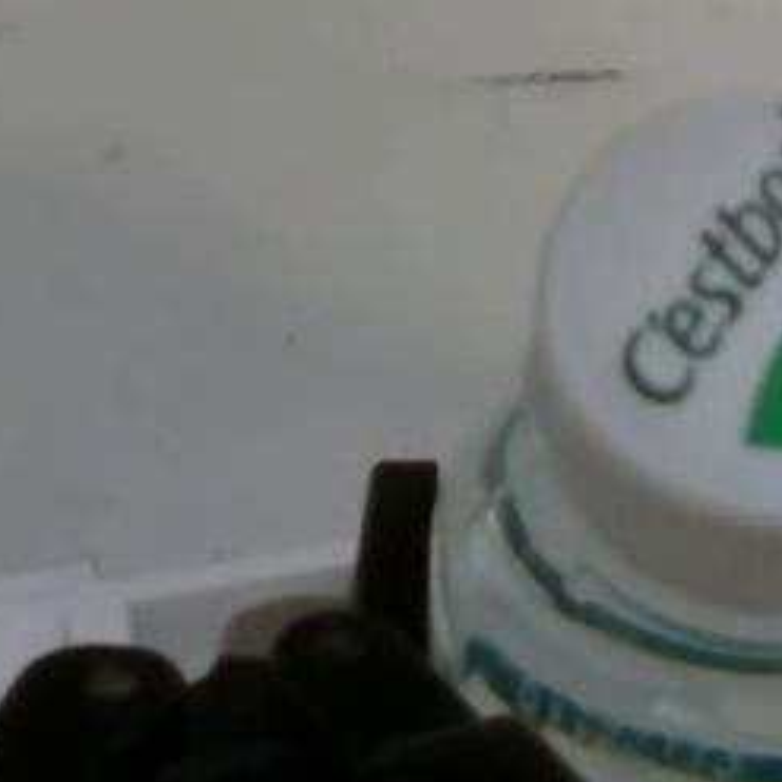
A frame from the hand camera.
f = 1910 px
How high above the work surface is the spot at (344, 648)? Measured up from the work surface, the spot at (344, 648) is at 18.2 centimeters.
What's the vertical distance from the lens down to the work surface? The camera is 31.7 centimeters above the work surface.
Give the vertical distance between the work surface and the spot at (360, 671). The spot at (360, 671) is 18.4 centimeters above the work surface.
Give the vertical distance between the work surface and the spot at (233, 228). The spot at (233, 228) is 0.0 centimeters above the work surface.
